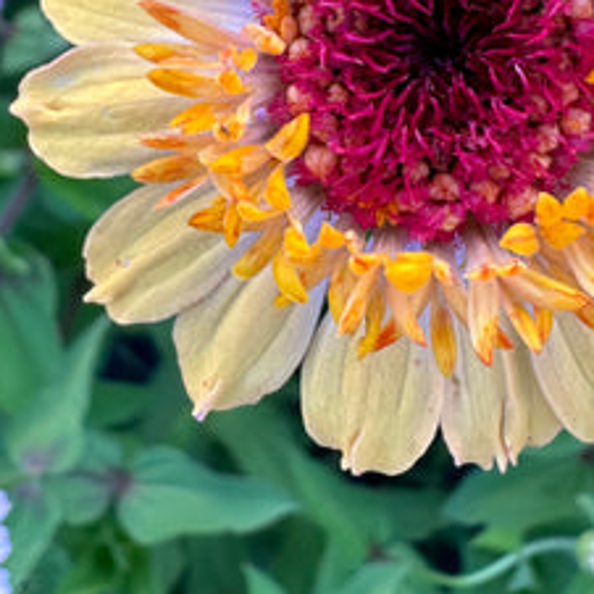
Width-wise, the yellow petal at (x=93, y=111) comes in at 0.011 metres.
